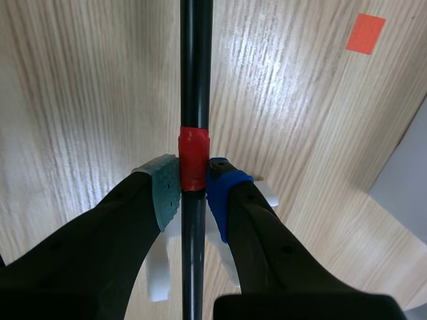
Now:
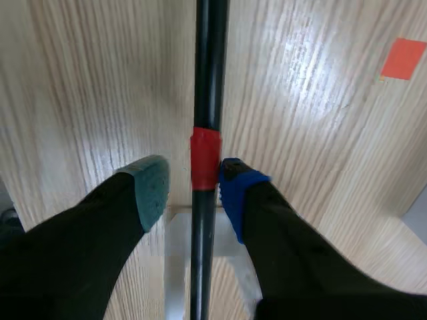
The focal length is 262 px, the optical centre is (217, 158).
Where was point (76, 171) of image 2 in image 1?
[43, 153]
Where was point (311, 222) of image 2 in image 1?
[288, 197]
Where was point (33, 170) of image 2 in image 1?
out of view
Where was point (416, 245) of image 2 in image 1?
[381, 218]
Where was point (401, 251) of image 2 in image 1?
[368, 225]
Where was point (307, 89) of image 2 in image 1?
[280, 62]
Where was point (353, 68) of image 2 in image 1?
[321, 41]
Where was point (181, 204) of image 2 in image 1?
hidden
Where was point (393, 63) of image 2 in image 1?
[356, 37]
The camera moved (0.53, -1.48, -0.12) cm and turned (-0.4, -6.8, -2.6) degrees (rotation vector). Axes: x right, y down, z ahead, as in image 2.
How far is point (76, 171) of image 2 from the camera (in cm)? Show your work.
In image 1: (43, 153)
Lens distortion: small
With the camera's turn undone = (43, 153) rotated by (0.4, 6.8, 2.6) degrees = (85, 145)
Disparity in y = 145 - 171 = -26 px
Pixels from centre = 145 - 158 = -13 px
Depth = (focal length · move down - pixels from centre · move ahead) / disparity = (262 · (-1.48) - (-13) · (-0.12)) / (-26) = (-387.76 - 1.56) / (-26) = -389.32 / (-26) = 15.0 cm
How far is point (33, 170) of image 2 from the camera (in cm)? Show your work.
In image 1: out of view, so can't triangulate
Estimated depth ≈ 14.1 cm
